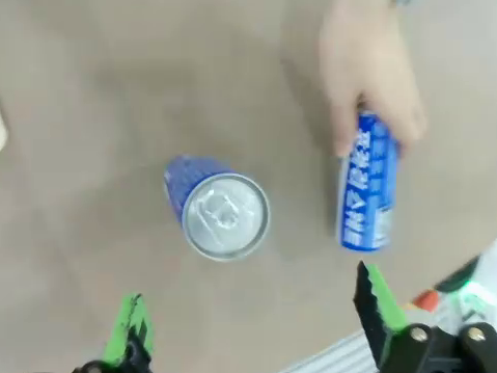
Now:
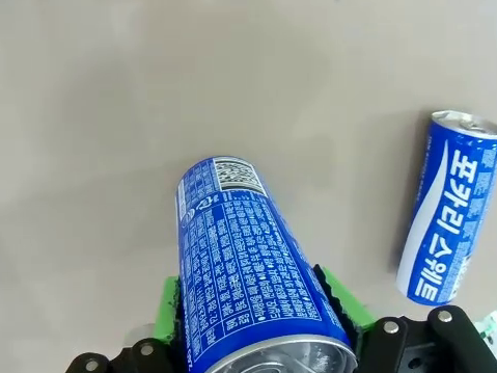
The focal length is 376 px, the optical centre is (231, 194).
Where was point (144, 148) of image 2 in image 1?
[148, 153]
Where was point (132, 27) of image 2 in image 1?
[133, 83]
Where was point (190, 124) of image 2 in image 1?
[173, 136]
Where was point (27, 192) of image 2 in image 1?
[76, 190]
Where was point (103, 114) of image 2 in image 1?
[121, 135]
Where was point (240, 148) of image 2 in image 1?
[205, 147]
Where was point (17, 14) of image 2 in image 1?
[66, 80]
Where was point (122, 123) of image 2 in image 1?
[133, 139]
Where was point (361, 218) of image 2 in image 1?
[298, 188]
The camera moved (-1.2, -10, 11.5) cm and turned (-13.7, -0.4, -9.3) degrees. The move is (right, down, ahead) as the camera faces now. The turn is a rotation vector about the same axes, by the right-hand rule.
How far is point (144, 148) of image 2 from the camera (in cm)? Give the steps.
Match in image 1: (148, 153)
Lens distortion: small
Corrected for the turn = (148, 153) rotated by (13.7, 0.4, 9.3) degrees = (161, 44)
Shift in y = 44 - 148 = -104 px
Pixels from centre = 44 - 194 = -150 px
Depth = (focal length * move down - pixels from centre * move ahead) / shift = (376 * (-10) - (-150) * 11.5) / (-104) = (-3760 - (-1725)) / (-104) = -2035 / (-104) = 19.6 cm
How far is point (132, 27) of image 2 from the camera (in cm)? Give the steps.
Match in image 1: (133, 83)
Lens distortion: too large to triangulate
Estimated depth ≈ 16.9 cm
